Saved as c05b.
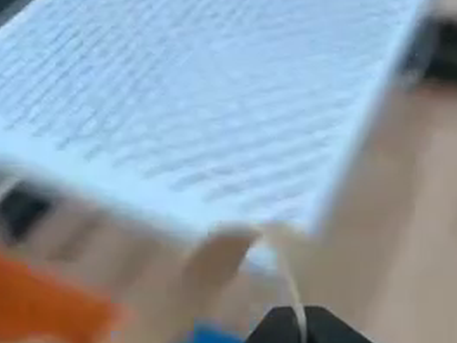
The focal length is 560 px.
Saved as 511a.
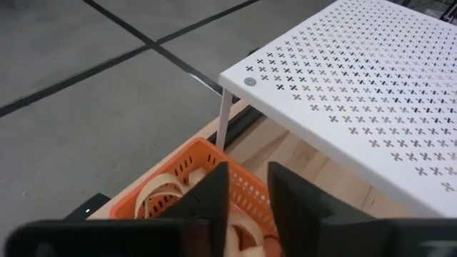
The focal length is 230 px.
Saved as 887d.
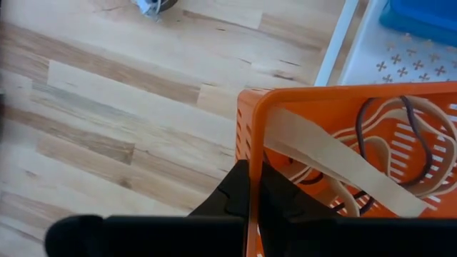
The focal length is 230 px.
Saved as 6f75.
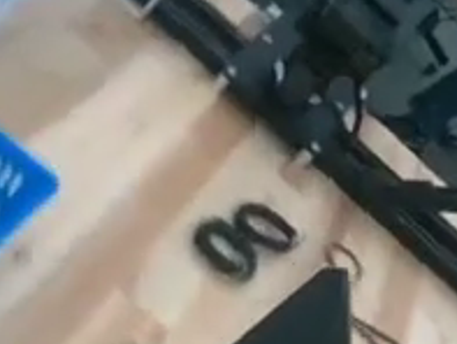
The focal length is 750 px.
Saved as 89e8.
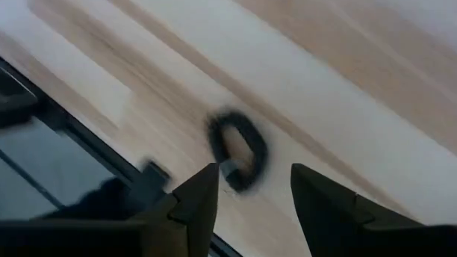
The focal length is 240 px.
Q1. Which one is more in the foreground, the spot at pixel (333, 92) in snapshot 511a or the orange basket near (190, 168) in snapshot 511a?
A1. the spot at pixel (333, 92) in snapshot 511a

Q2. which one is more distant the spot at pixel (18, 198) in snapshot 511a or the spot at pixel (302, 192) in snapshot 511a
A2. the spot at pixel (18, 198) in snapshot 511a

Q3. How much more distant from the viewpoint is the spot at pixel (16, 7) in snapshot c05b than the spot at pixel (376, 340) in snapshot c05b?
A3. roughly 75.8 inches

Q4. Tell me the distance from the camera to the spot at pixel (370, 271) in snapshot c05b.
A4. roughly 14.7 inches

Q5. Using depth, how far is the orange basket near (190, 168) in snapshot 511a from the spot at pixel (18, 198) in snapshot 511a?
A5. roughly 51.2 inches

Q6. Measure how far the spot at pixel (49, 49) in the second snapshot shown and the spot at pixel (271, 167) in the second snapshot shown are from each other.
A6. roughly 90.5 inches

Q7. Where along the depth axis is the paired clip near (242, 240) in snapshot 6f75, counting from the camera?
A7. roughly 23.9 inches

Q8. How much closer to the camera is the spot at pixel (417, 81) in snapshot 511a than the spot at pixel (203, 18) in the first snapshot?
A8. 4.7 inches

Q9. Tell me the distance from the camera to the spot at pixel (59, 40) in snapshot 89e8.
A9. roughly 7.6 inches

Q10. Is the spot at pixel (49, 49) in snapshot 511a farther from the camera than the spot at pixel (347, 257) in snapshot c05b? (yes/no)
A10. yes

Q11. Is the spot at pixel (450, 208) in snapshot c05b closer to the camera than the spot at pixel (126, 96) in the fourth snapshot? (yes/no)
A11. yes

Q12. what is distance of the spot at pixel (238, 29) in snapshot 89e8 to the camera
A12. roughly 5.7 inches

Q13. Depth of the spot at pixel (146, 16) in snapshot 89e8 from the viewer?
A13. roughly 6.4 inches

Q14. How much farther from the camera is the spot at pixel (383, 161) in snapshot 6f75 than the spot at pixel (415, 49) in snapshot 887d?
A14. 25.9 inches

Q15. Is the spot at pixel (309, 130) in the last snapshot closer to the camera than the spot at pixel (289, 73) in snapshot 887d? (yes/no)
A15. yes

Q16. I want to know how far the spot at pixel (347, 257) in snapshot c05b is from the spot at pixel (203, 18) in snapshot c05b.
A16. roughly 7.2 inches

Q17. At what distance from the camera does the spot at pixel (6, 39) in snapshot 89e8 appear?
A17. roughly 8.3 inches

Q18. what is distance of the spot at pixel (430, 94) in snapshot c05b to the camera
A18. roughly 19.4 inches

